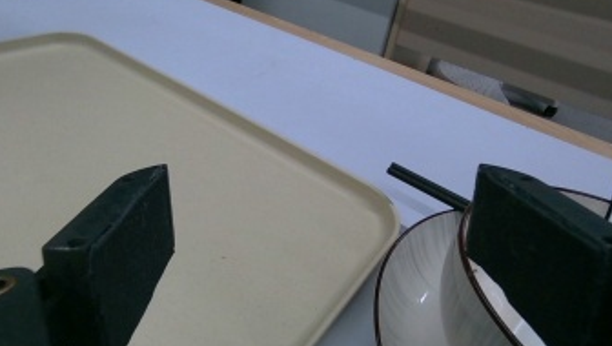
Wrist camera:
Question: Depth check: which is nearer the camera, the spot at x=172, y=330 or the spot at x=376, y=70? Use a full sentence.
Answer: In this photo, of the spot at x=172, y=330 and the spot at x=376, y=70, the one closer to the camera is the spot at x=172, y=330.

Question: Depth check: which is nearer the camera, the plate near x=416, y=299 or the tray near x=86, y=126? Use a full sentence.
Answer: In this photo, of the plate near x=416, y=299 and the tray near x=86, y=126, the one closer to the camera is the plate.

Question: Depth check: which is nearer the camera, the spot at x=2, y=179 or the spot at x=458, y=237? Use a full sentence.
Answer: In this photo, of the spot at x=2, y=179 and the spot at x=458, y=237, the one closer to the camera is the spot at x=458, y=237.

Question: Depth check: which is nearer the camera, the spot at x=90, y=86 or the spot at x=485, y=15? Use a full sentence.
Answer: In this photo, of the spot at x=90, y=86 and the spot at x=485, y=15, the one closer to the camera is the spot at x=90, y=86.

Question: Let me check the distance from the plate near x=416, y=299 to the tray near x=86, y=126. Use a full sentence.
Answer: Measured point to point, the plate near x=416, y=299 and the tray near x=86, y=126 are 243 millimetres apart.

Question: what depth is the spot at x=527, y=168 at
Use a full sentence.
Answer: The estimated depth of the spot at x=527, y=168 from the camera is 327 millimetres.

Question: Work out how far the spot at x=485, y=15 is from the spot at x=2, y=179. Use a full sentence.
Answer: As the crow flies, the spot at x=485, y=15 to the spot at x=2, y=179 is 1345 millimetres.

